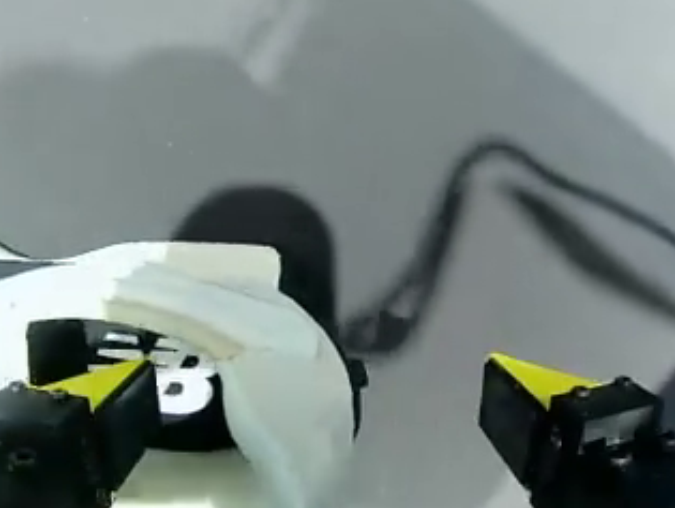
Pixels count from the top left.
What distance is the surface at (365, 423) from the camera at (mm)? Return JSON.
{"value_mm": 212}
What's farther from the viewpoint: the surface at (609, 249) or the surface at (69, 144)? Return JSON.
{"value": "surface at (609, 249)"}
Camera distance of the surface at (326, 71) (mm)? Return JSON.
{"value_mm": 192}
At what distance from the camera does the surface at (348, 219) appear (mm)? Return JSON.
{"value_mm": 201}
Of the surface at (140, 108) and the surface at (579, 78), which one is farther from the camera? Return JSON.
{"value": "surface at (579, 78)"}
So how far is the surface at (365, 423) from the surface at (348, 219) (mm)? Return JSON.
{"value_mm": 100}
